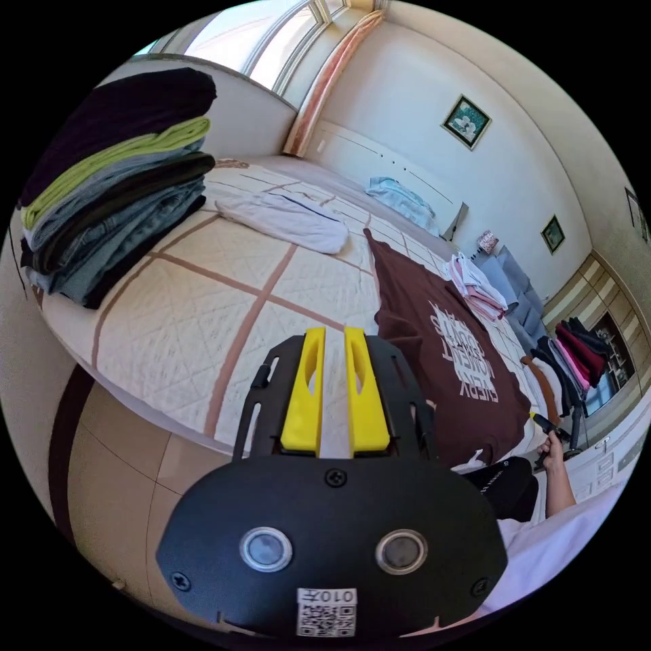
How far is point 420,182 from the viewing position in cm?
164.3

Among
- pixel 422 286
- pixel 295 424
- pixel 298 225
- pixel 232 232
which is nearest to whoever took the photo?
pixel 295 424

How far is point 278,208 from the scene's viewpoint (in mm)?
439

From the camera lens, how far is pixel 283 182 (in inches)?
26.61

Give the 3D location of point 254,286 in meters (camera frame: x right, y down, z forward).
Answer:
(-0.102, -0.064, 0.253)

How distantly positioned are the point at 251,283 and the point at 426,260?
2.656 ft

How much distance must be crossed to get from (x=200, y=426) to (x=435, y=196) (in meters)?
2.723

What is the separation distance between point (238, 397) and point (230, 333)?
0.238ft

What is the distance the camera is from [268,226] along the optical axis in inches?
14.37

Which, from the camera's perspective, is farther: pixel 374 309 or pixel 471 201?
pixel 471 201

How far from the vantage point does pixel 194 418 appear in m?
0.167

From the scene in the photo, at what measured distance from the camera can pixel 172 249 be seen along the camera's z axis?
23.1cm

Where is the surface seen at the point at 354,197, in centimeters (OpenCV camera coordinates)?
(17.6, -87.3, 105.3)

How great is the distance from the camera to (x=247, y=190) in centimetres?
47.5

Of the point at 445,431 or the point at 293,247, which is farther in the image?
the point at 293,247

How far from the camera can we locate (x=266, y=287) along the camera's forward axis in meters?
0.260

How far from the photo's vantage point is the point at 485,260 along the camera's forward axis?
2014 millimetres

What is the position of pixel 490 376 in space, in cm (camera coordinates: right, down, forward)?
(43.9, 11.8, 39.1)

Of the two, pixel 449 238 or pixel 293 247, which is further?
pixel 449 238

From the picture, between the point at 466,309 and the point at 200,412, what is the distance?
0.796 meters

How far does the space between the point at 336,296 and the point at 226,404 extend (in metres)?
0.229

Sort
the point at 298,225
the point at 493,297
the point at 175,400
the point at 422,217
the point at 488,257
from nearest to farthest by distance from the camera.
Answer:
the point at 175,400
the point at 298,225
the point at 493,297
the point at 422,217
the point at 488,257

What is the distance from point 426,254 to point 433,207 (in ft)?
5.390
